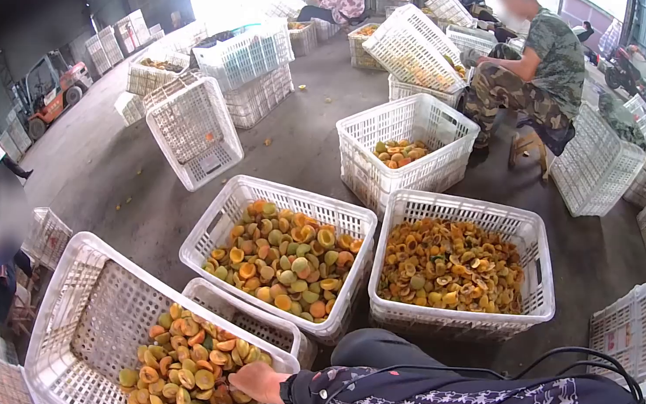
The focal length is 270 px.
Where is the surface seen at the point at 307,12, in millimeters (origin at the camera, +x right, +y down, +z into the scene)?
(-194, -2054, 2365)

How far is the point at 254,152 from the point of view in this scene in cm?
142.0

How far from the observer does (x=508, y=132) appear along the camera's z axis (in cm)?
129.0

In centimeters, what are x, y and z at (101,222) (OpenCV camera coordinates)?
(-140.8, 8.8, 127.0)

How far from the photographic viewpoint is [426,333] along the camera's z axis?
0.716 metres

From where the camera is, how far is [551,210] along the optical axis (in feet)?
3.226

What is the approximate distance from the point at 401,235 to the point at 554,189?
1.071 metres

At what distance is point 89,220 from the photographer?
51.14 inches

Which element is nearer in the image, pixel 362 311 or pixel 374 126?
pixel 362 311

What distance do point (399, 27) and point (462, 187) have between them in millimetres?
848

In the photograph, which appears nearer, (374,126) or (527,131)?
(374,126)

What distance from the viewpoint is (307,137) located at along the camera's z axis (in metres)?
1.432

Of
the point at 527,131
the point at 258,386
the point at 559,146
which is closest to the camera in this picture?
the point at 258,386

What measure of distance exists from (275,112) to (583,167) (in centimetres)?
181.5

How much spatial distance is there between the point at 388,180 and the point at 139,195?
1444 millimetres

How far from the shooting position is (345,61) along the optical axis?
2.101 meters

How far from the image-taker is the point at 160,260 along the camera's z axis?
1.051 m

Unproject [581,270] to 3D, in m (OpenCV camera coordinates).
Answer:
(1.139, 0.269, 0.734)

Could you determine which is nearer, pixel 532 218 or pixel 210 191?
pixel 532 218

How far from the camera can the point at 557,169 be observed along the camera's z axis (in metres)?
1.040

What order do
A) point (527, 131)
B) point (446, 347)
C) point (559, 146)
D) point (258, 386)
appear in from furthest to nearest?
point (527, 131)
point (559, 146)
point (446, 347)
point (258, 386)

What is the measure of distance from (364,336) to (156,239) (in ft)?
3.637

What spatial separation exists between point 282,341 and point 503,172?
132.3 centimetres
